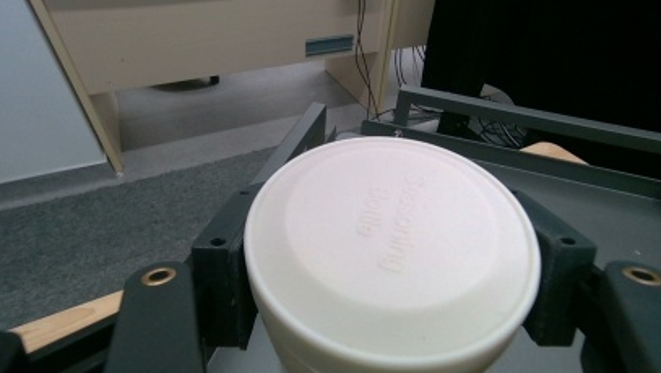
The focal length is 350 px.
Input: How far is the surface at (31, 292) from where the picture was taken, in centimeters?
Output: 117.0 centimeters
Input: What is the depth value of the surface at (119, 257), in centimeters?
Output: 128.7 centimeters
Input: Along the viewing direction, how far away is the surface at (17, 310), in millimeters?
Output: 1125 millimeters
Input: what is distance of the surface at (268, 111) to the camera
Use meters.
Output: 2.045 meters
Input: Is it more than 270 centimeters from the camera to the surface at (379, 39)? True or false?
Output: false
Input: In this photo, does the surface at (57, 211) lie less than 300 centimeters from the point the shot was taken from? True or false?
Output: true
